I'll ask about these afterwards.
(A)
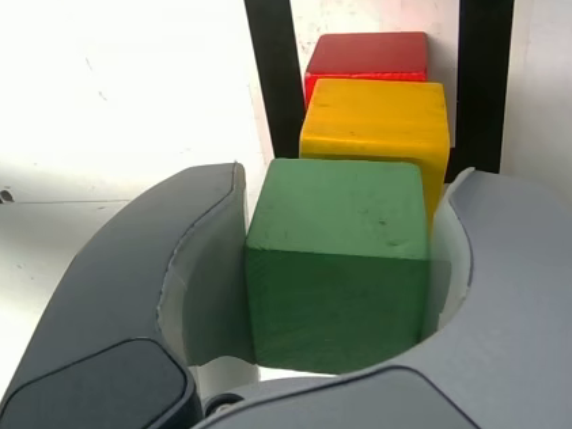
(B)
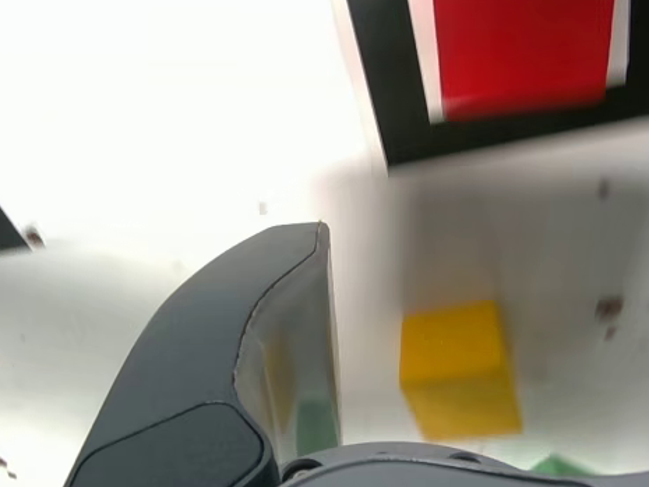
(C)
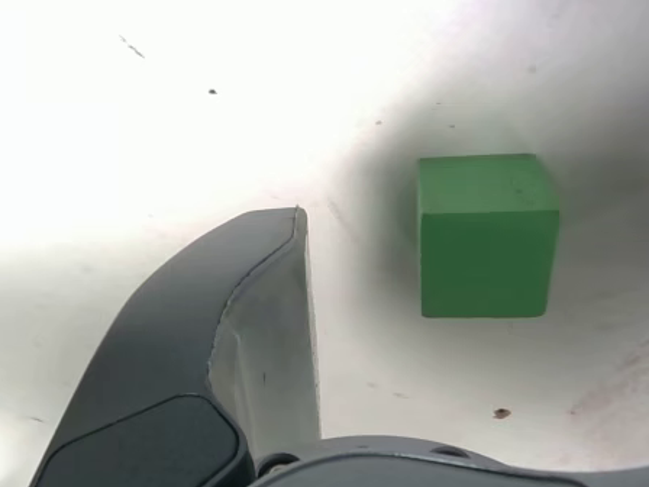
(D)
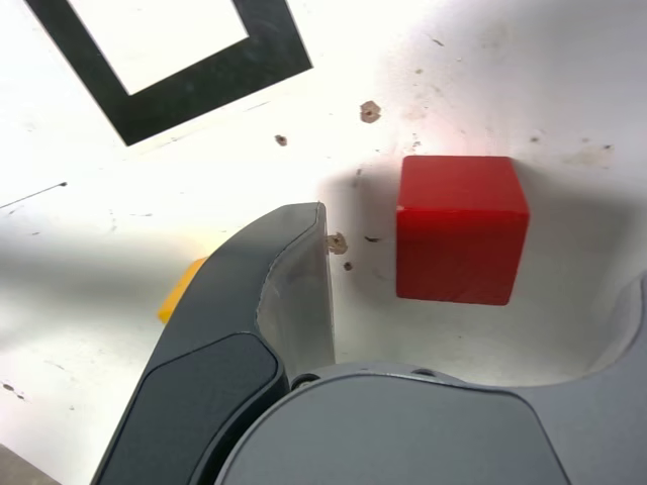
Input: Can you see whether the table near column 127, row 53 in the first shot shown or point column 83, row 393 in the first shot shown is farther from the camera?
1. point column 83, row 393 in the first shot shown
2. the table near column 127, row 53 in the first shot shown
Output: 2. the table near column 127, row 53 in the first shot shown
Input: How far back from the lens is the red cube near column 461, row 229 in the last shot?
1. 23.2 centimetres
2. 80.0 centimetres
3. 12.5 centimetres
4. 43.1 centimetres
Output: 3. 12.5 centimetres
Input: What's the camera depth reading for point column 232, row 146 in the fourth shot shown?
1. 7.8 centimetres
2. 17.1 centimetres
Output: 2. 17.1 centimetres
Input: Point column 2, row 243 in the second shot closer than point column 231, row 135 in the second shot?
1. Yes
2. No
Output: 2. No
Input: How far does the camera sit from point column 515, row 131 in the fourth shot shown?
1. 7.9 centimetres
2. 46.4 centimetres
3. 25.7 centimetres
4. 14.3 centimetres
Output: 4. 14.3 centimetres
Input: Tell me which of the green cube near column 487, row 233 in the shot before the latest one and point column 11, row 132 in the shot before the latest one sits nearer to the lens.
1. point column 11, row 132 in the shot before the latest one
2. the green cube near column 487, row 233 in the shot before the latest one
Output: 2. the green cube near column 487, row 233 in the shot before the latest one
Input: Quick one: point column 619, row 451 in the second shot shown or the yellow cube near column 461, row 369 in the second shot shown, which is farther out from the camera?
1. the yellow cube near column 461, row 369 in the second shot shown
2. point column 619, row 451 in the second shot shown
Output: 2. point column 619, row 451 in the second shot shown
